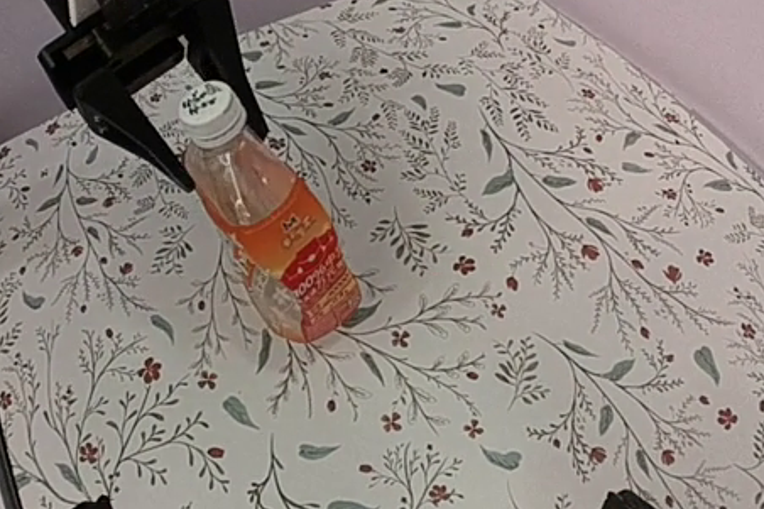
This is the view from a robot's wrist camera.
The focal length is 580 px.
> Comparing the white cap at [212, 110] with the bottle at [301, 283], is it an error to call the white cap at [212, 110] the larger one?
Yes
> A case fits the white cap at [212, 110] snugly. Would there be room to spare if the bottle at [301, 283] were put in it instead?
No
